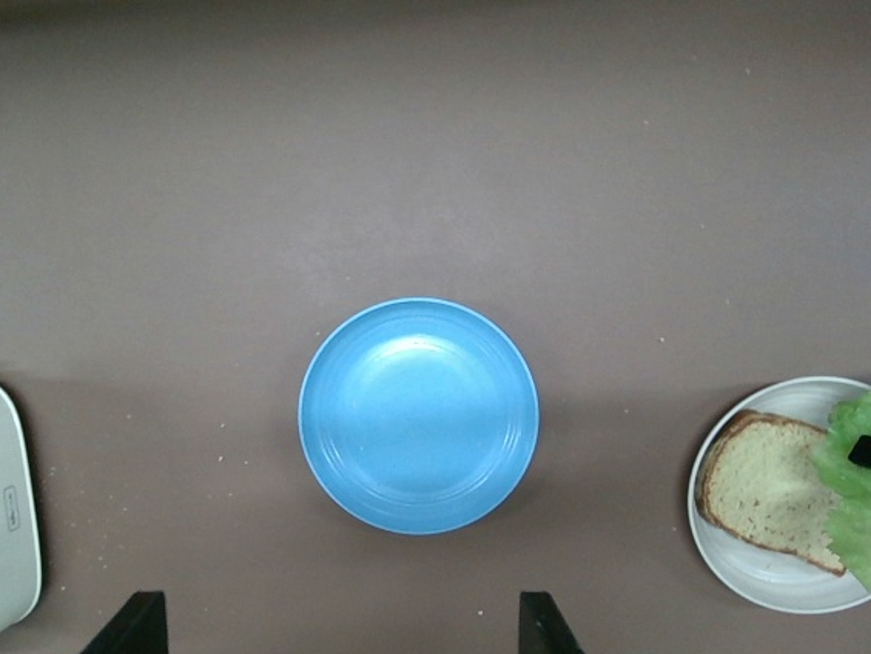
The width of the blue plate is 20.0 cm.
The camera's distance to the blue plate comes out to 51.1 cm.
